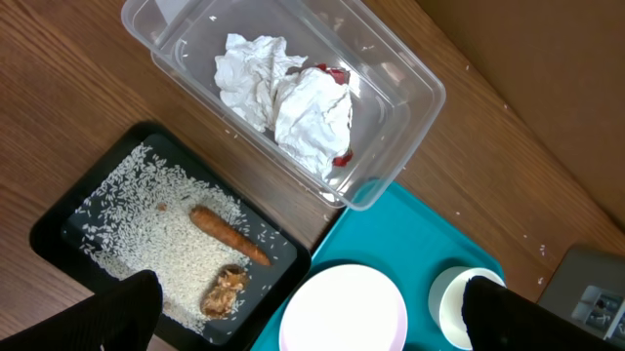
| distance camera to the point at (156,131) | 38.9 cm |
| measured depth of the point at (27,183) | 35.7 cm |
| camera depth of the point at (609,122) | 42.5 cm |
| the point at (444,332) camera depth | 44.1 cm |
